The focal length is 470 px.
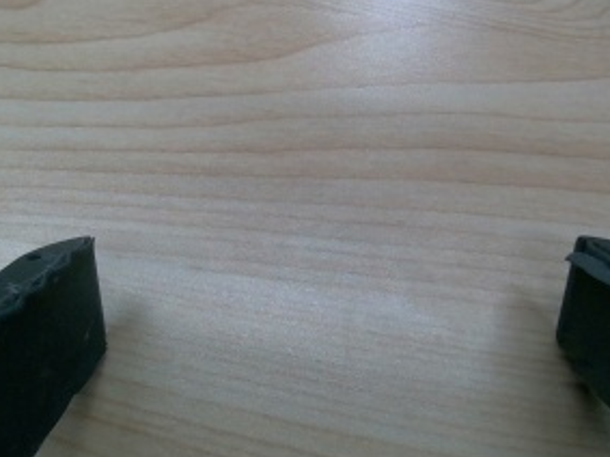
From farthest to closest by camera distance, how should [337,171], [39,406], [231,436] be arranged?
[337,171], [231,436], [39,406]

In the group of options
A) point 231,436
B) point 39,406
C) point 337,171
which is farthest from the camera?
point 337,171

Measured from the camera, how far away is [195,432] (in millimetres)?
107

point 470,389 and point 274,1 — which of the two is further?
point 274,1

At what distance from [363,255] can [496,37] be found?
0.09 meters

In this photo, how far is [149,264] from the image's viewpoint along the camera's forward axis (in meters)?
0.12

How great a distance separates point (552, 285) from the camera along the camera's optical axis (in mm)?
122

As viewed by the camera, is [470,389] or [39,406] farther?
[470,389]

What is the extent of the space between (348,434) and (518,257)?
0.06 meters

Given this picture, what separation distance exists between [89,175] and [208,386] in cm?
7.0

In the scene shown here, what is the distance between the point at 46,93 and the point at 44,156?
24 mm

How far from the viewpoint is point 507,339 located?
116mm

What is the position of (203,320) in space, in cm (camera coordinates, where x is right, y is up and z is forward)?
(-2.6, -2.3, 11.8)

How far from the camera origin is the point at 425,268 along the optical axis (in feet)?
0.40

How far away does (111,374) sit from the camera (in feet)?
0.31

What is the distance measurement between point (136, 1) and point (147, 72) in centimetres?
3.4

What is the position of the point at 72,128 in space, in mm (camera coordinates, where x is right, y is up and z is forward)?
(-71, 31, 140)

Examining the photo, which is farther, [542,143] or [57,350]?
[542,143]

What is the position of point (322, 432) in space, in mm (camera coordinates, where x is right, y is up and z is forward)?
(4, -46, 107)

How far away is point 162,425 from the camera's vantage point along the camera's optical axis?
0.354 feet

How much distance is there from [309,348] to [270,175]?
0.05 m

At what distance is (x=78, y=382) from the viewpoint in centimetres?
8.1

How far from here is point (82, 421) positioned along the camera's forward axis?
3.55 inches
